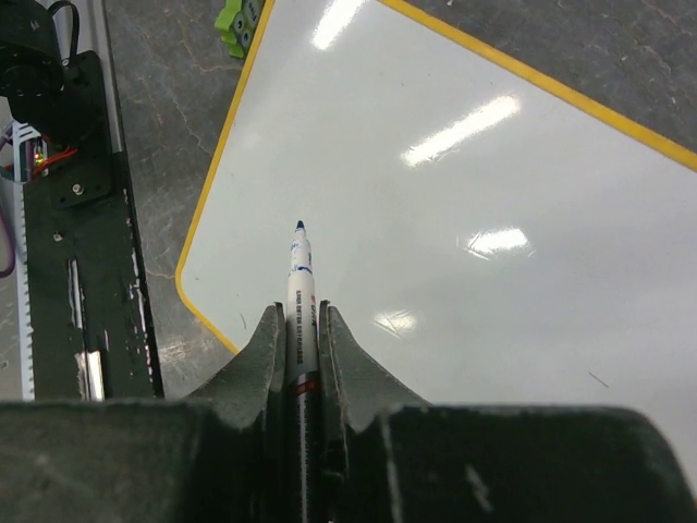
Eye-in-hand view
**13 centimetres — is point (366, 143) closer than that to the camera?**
No.

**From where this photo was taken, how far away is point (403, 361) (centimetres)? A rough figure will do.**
I'd estimate 30 centimetres.

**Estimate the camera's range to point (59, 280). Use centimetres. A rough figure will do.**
I'd say 44 centimetres.

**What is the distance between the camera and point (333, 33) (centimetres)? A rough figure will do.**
Estimated at 27 centimetres.

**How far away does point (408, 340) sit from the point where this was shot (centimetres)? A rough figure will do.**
About 29 centimetres.

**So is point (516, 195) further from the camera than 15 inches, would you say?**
No.

